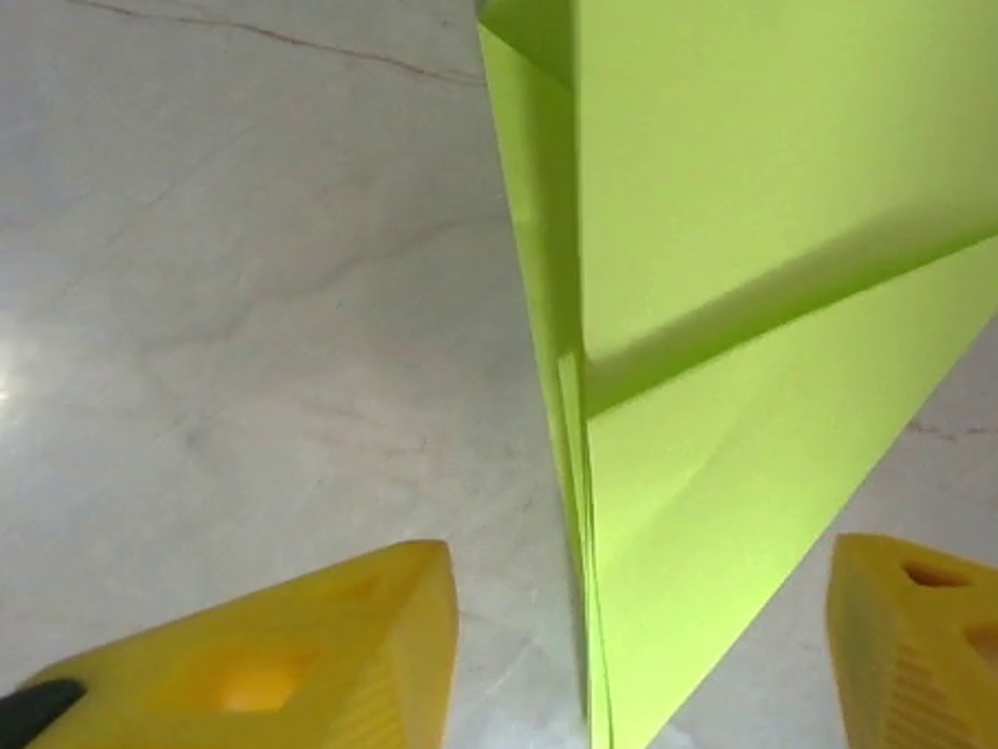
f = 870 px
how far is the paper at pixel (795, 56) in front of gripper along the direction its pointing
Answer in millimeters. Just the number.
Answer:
45
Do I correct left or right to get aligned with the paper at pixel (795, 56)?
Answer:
right
